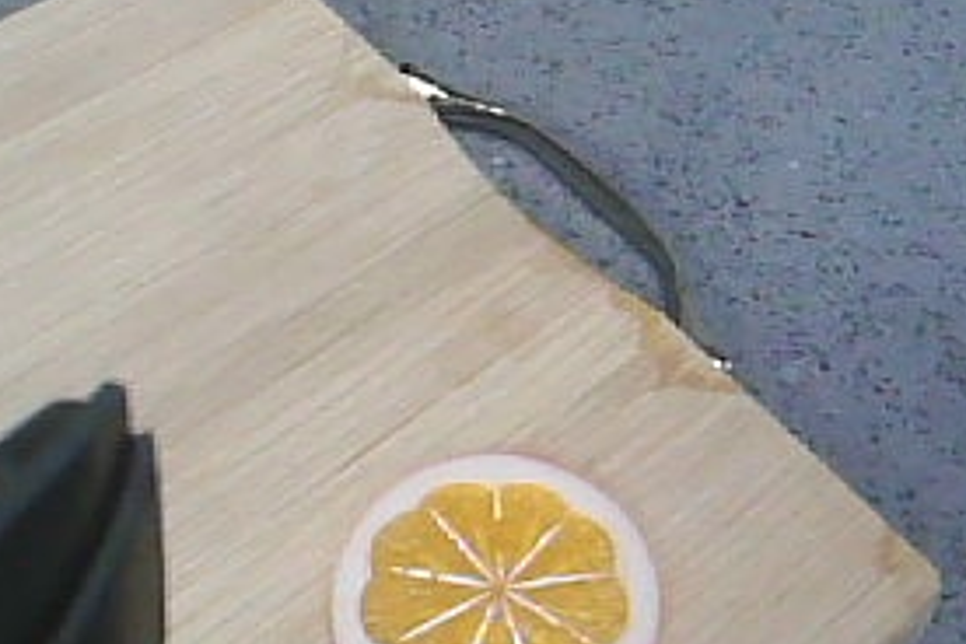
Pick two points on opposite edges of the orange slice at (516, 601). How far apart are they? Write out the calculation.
True span ≈ 5.8 cm
Edges: (332, 628), (654, 582)
Span in pixels = √((654 − 332)² + (628 − 582)²) = 325 px
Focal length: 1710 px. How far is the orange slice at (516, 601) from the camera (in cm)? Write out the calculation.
Distance from the camera = focal length × true span ÷ span in pixels = 1710 × 5.8 ÷ 325 = 30.5 cm
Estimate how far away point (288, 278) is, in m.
0.36
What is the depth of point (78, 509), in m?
0.10
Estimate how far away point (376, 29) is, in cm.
43.3
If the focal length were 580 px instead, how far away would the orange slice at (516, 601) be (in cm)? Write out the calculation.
Distance from the camera = focal length × true span ÷ span in pixels = 580 × 5.8 ÷ 325 = 10.4 cm
